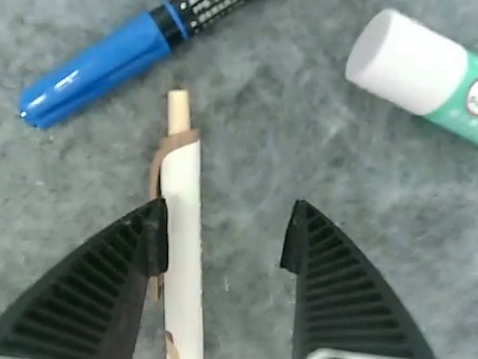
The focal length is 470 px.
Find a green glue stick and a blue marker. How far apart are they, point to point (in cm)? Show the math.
Green glue stick: at (402, 62), depth ≈ 11.4 cm
Blue marker: at (152, 34), depth ≈ 11.7 cm
Gap across the image ≈ 6.1 cm
Depth gap = 11.7 − 11.4 = 0.3 cm
Total distance = √(gap across the image² + depth gap²) = √(6.1² + 0.3²) = 6.1 cm
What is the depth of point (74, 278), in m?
0.10
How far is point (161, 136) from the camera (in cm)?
13.1
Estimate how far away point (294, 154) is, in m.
0.13
